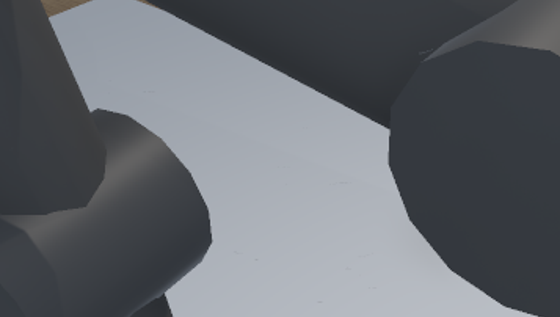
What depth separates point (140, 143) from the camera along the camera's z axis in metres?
0.466

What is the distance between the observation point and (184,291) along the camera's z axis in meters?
0.724

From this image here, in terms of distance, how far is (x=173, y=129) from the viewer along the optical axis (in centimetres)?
95.7

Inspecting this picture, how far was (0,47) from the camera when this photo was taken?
40.3 cm

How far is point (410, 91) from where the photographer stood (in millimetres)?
275

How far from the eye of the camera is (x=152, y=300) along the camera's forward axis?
0.481 meters
